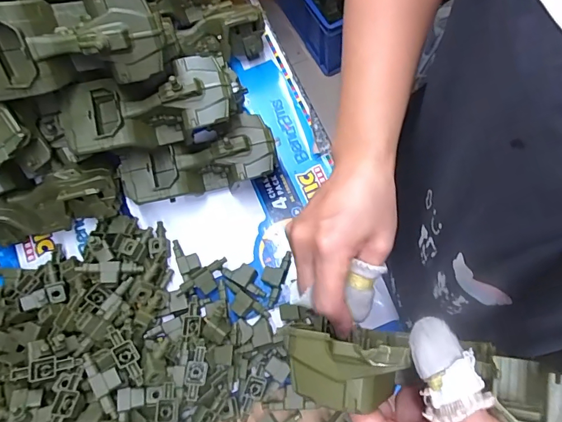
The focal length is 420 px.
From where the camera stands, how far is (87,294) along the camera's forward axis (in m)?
0.466

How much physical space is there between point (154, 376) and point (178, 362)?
4.4cm

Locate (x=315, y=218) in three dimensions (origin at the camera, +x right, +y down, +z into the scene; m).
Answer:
(0.022, 0.005, 0.263)

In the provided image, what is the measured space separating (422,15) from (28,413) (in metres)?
0.473

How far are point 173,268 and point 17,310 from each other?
16.6 centimetres

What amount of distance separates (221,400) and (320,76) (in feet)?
3.960

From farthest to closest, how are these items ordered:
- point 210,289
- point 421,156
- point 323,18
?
point 323,18, point 210,289, point 421,156

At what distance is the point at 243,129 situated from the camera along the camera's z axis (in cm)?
49.2

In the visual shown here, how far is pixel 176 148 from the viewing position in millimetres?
494

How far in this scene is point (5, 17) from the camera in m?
0.378

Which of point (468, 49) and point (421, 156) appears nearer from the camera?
point (468, 49)

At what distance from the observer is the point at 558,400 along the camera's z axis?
0.200 meters

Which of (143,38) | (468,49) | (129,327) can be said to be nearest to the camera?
(468,49)

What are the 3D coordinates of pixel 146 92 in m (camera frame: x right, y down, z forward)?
(-0.140, -0.125, 0.457)

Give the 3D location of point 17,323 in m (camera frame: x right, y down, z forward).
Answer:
(-0.289, 0.124, 0.479)

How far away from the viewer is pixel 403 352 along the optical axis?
0.214 m

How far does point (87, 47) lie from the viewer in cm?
38.5

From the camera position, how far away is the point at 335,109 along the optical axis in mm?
1385

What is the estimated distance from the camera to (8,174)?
48.9cm

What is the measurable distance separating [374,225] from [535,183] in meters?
0.099

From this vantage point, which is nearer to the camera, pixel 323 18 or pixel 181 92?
pixel 181 92

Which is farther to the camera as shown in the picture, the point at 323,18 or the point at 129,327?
the point at 323,18

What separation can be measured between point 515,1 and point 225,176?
0.389 meters
